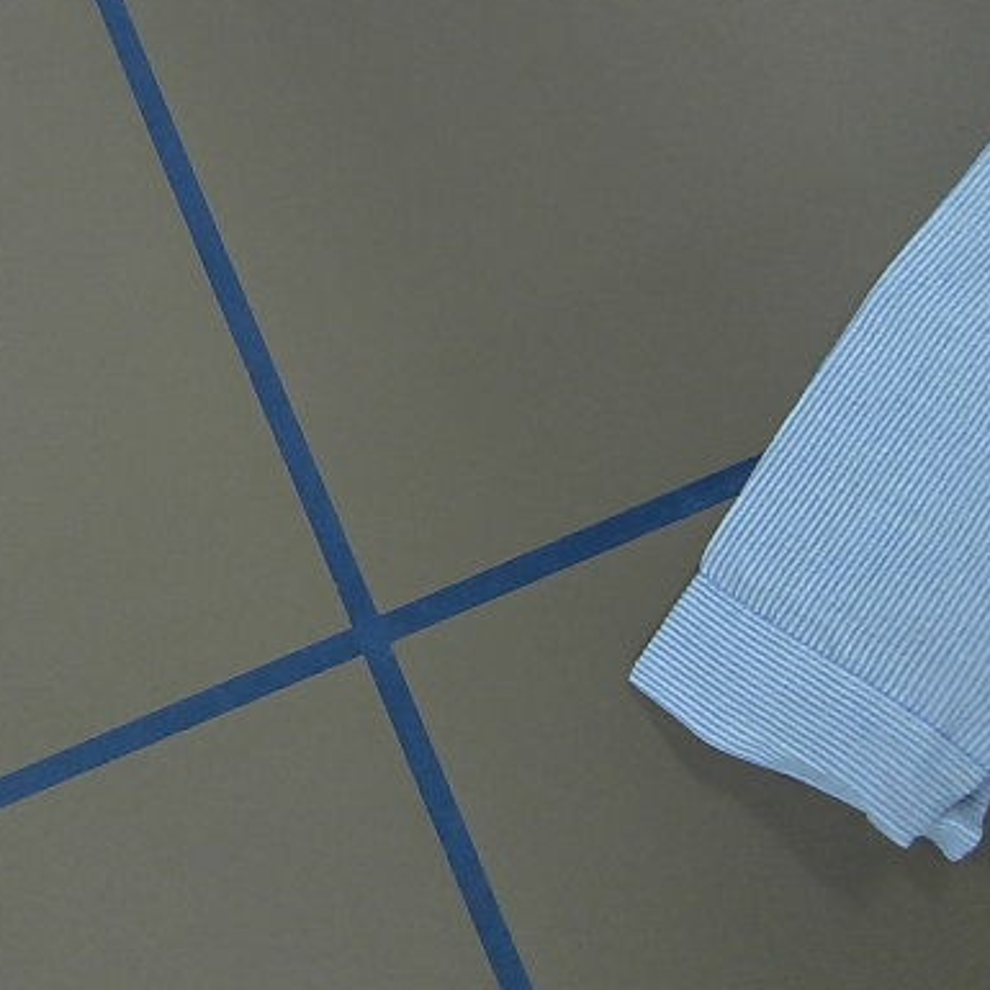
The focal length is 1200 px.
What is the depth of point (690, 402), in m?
0.413
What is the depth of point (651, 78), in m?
0.430
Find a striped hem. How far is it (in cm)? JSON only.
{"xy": [759, 695], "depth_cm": 38.8}
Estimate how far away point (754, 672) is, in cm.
39.0
